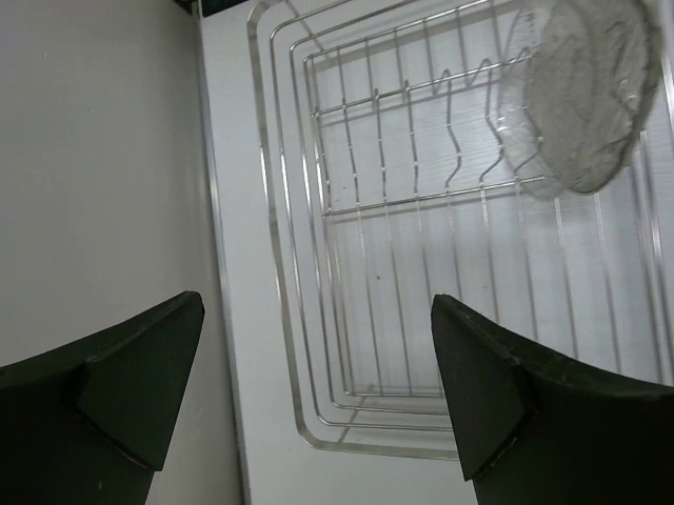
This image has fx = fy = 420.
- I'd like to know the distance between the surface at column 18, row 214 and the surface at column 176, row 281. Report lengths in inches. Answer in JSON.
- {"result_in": 7.4}
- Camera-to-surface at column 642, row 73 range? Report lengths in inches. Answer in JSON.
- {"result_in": 9.4}
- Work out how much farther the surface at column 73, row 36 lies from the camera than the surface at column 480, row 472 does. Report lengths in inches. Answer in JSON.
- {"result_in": 11.3}
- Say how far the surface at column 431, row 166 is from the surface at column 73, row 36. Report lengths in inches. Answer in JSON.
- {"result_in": 14.4}
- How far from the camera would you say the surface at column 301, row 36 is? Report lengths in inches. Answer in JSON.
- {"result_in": 18.3}
